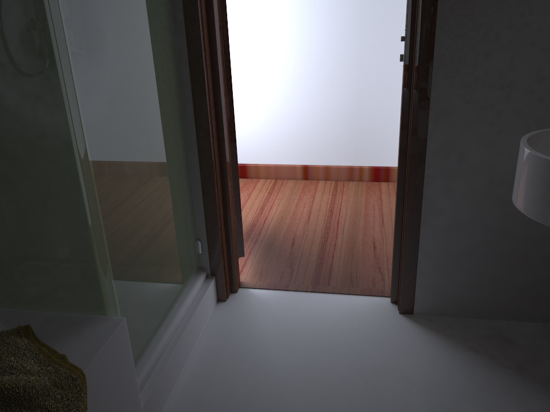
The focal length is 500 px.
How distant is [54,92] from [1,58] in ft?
0.47

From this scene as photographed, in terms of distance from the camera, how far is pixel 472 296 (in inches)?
79.4

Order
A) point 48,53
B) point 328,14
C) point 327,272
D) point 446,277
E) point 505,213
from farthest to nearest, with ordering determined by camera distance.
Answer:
point 328,14, point 327,272, point 446,277, point 505,213, point 48,53

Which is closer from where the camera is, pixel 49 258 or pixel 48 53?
pixel 48 53

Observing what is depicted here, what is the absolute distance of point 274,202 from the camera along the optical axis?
3.27m

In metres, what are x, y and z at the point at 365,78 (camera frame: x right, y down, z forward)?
(0.59, -0.83, 3.29)

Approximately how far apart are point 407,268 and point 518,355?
0.50 m

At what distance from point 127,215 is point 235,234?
794 millimetres

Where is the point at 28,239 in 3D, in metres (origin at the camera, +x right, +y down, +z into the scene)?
(-0.66, 0.09, 1.36)

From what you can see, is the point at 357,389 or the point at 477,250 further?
the point at 477,250

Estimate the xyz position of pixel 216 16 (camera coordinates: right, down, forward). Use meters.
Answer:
(-0.22, -0.70, 1.87)

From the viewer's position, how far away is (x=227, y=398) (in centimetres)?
171

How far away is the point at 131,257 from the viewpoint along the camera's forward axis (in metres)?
1.55

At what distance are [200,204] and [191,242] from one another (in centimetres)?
16

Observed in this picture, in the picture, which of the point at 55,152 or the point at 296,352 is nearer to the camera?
the point at 55,152

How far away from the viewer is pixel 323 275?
2.41m

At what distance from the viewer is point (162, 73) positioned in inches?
67.8

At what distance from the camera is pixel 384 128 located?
3400mm

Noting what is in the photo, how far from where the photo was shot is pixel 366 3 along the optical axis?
3114 millimetres

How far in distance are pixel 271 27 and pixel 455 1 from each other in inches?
72.2

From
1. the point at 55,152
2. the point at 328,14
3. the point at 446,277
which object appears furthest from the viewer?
the point at 328,14

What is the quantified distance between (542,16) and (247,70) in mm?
2122

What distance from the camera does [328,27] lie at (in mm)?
3212
